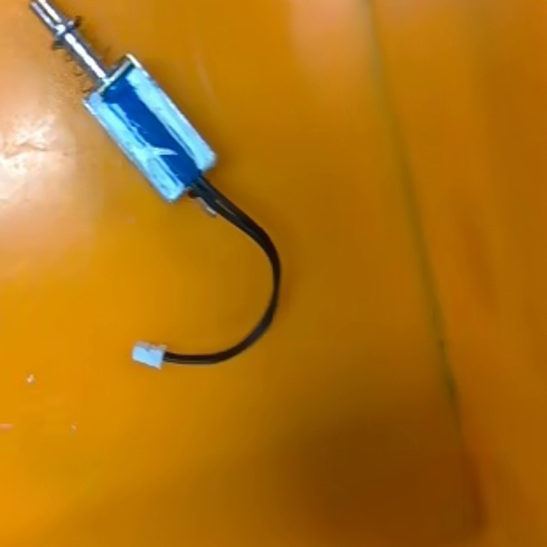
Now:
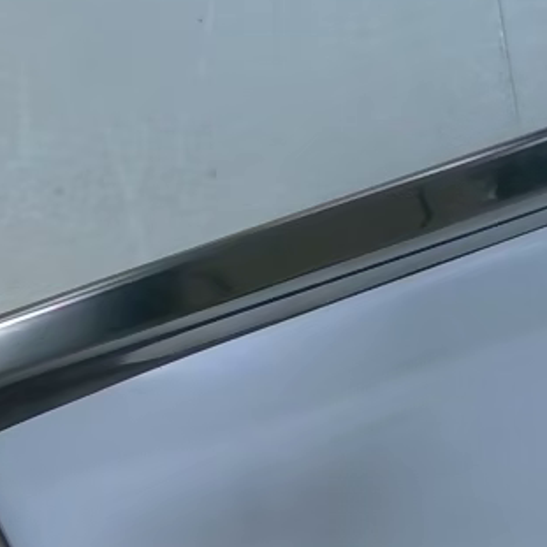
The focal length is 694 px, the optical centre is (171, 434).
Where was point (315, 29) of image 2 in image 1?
out of view
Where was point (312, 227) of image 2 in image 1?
out of view
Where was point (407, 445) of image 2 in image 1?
out of view
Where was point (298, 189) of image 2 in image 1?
out of view
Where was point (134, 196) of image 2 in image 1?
out of view
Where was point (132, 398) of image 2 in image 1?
out of view
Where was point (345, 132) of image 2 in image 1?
out of view
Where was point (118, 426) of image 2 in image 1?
out of view
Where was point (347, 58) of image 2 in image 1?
out of view
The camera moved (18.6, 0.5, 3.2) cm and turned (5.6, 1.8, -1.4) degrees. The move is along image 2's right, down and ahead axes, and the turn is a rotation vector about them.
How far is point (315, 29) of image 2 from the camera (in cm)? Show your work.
Match in image 1: out of view, so can't triangulate
Depth by eye: about 15.6 cm
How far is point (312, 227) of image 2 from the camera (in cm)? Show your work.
Match in image 1: out of view, so can't triangulate
Depth by eye: about 13.8 cm
